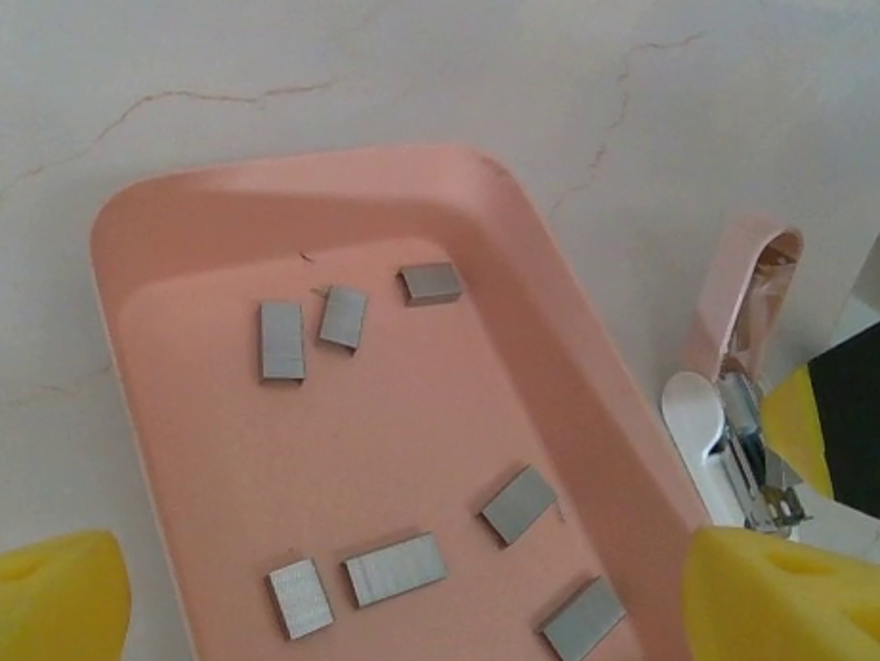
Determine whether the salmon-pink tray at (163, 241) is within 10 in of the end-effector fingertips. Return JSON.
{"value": true}
